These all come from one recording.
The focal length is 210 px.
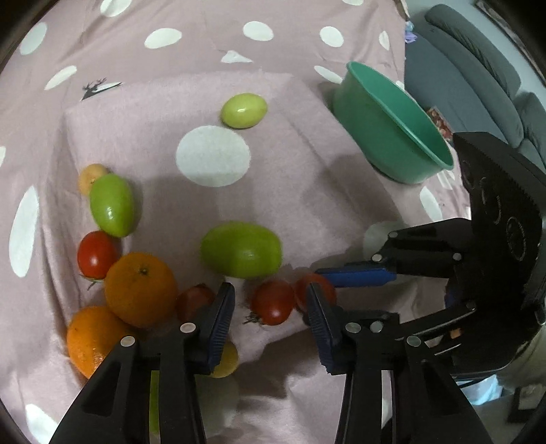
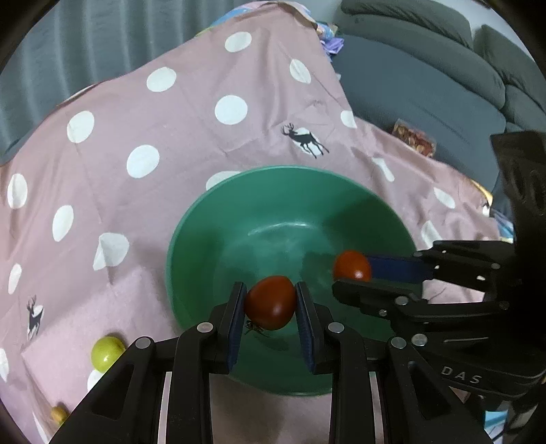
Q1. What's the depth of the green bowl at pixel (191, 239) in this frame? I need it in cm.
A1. 17.4 centimeters

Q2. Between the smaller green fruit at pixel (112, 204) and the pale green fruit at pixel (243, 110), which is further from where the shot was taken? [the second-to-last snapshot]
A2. the pale green fruit

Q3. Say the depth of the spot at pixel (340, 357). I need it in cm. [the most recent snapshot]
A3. 6.1 centimeters

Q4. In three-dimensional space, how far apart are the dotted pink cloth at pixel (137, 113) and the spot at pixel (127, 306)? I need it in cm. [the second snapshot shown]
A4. 36.6 centimeters

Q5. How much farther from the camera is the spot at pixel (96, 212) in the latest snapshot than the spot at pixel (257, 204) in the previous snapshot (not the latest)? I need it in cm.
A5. 9.7 centimeters

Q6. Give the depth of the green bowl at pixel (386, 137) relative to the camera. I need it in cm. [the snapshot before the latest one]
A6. 18.2 centimeters

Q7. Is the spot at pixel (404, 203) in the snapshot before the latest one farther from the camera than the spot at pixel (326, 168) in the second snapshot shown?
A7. no

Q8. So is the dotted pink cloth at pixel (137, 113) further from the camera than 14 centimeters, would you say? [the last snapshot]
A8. yes

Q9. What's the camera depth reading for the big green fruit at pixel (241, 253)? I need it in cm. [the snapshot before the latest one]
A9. 11.6 centimeters

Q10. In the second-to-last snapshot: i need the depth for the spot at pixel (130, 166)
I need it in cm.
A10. 14.1 centimeters

